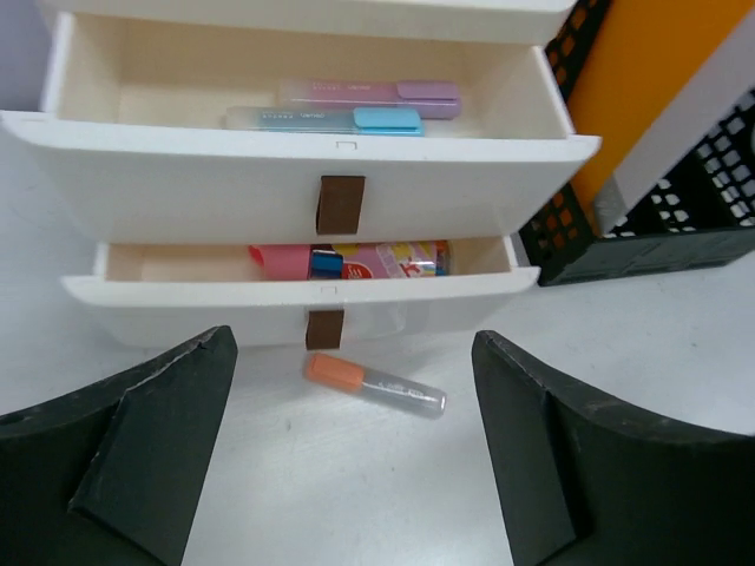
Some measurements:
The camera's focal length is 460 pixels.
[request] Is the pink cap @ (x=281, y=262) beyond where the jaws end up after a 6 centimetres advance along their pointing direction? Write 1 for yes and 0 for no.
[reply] 1
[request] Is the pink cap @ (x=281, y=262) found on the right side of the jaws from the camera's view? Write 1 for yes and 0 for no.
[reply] 0
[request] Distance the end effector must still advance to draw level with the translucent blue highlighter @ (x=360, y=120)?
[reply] 171 millimetres
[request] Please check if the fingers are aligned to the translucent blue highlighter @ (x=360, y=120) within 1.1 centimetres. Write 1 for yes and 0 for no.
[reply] 0
